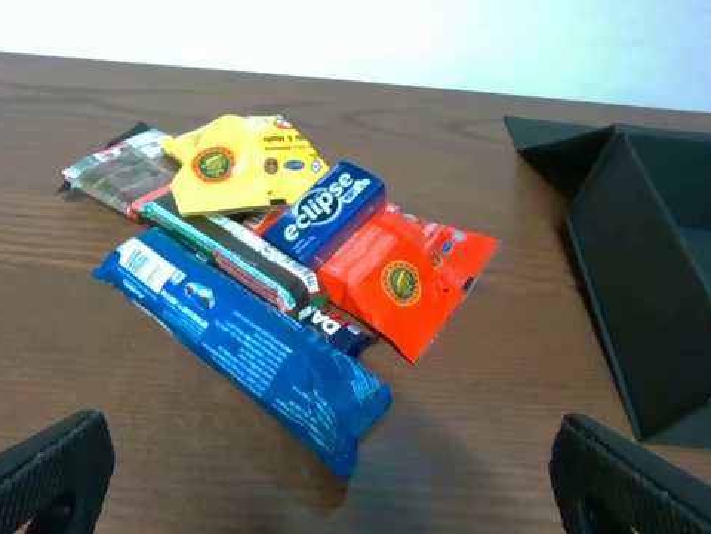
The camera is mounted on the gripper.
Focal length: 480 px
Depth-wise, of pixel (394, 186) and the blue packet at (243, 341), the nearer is the blue packet at (243, 341).
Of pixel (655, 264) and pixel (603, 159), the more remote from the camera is pixel (603, 159).
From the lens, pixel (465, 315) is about 32.1 cm away.
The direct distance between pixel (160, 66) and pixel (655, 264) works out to 53.7 cm.
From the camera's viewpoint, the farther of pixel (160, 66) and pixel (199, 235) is pixel (160, 66).
